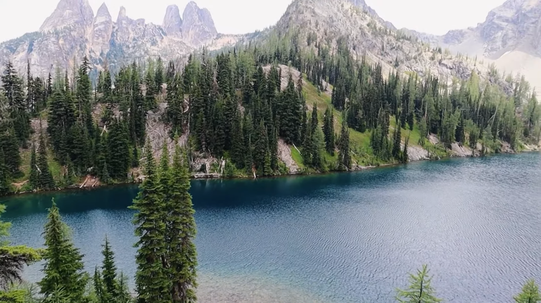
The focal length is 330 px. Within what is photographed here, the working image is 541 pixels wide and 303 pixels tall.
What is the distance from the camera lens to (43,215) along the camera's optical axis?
247 ft

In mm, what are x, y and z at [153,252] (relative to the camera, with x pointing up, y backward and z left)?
(-10186, -32875, 11781)

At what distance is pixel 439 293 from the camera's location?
44906mm

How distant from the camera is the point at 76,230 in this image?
66.5 metres

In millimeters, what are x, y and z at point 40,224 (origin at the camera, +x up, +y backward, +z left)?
(-15490, -69125, 48706)

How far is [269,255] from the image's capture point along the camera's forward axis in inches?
2200

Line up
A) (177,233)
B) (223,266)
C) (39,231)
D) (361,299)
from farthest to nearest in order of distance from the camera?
1. (39,231)
2. (223,266)
3. (361,299)
4. (177,233)

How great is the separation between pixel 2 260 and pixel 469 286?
175ft

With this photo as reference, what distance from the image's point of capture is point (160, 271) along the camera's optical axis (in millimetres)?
32812

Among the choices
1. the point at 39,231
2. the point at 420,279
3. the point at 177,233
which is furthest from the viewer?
the point at 39,231

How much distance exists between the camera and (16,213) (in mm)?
77250

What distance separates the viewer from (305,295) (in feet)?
145

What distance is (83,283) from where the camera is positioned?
28.8 meters

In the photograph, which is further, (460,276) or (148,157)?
(460,276)

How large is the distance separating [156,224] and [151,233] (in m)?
1.14

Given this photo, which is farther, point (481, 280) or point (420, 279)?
point (481, 280)

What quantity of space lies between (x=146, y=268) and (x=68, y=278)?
22.9 ft

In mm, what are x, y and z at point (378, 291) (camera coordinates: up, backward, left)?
(-19263, -44844, -14765)

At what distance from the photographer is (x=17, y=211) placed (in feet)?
259

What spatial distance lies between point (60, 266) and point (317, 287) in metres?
32.1

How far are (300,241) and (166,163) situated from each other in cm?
3579

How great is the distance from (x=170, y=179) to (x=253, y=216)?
145 feet
